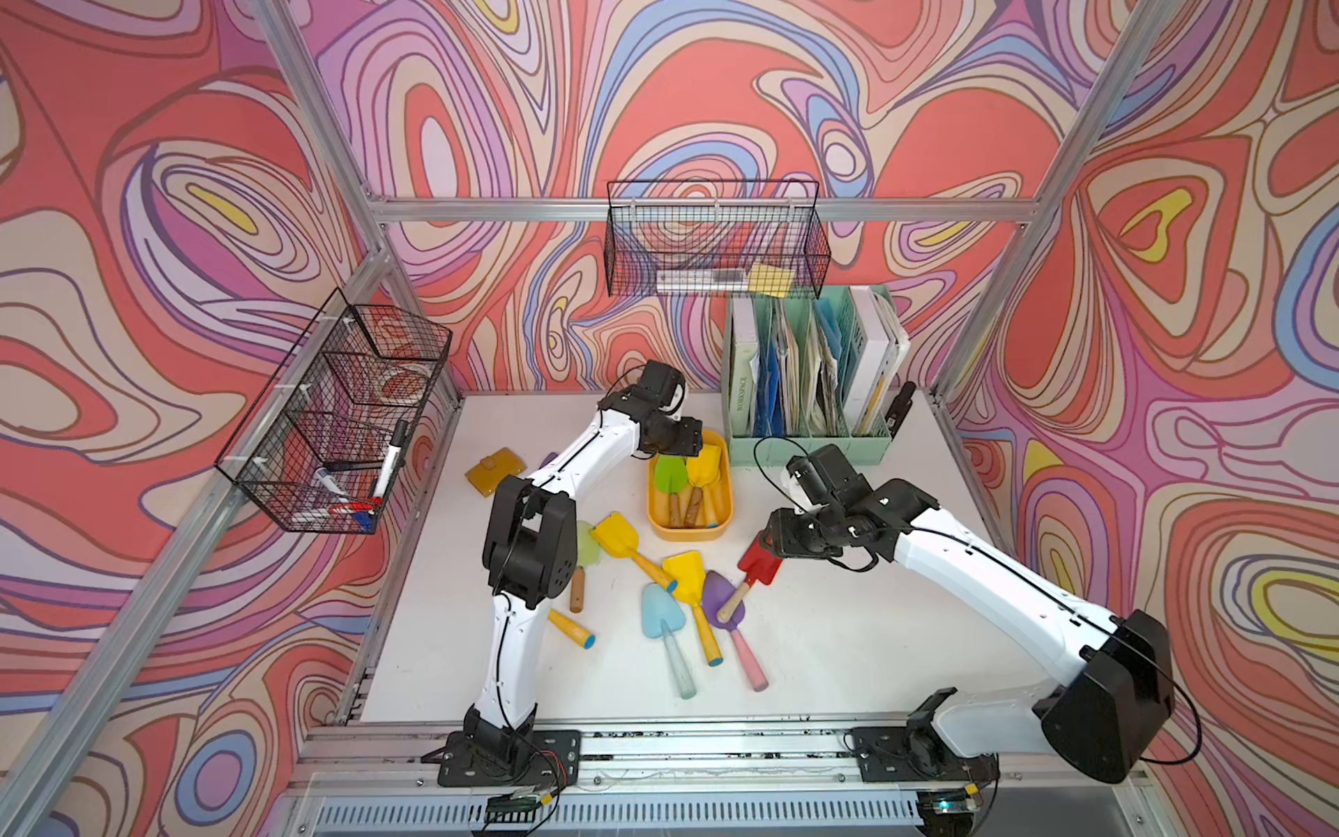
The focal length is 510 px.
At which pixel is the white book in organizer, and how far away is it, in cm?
(879, 365), 98.5 cm
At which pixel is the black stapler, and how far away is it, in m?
(902, 404), 1.171 m
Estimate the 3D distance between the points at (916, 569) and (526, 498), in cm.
43.5
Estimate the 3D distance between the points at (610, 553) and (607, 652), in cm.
17.3
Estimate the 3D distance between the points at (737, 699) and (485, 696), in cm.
39.0
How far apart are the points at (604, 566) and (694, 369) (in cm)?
51.8
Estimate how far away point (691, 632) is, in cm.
87.2
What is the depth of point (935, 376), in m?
1.24
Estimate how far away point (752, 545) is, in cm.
96.0
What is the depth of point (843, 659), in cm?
85.1
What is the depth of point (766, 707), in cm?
79.7
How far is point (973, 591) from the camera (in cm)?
48.9
